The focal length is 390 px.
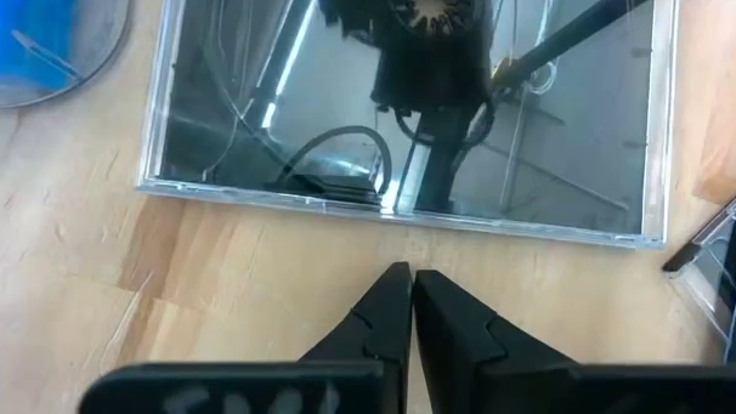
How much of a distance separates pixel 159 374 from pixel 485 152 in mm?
106

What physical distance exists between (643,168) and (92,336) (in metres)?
0.167

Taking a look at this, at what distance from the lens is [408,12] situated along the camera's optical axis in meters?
0.120

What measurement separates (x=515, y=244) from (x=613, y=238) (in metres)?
0.034

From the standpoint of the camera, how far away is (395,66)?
11.9 cm

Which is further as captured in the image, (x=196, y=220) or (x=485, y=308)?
(x=196, y=220)

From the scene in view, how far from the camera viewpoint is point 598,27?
5.00 inches

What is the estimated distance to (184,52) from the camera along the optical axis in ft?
0.355

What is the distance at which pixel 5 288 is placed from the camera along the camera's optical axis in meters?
0.100

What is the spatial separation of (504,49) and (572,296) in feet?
0.259

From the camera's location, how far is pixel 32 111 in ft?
0.334

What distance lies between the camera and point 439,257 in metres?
0.113

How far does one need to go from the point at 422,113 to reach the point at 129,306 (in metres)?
0.096

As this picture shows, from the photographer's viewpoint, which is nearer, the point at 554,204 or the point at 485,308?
the point at 485,308

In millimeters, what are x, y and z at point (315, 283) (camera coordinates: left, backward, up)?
(14, -107, -21)

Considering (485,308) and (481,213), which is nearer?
(485,308)

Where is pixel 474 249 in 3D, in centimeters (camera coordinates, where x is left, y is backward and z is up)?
(-3.1, -11.5, -1.3)

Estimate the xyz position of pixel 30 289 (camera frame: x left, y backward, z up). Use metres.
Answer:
(0.085, -0.100, -0.021)

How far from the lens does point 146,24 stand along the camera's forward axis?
0.107 metres

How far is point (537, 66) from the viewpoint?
12.4cm

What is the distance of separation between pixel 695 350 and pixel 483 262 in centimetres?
7.4
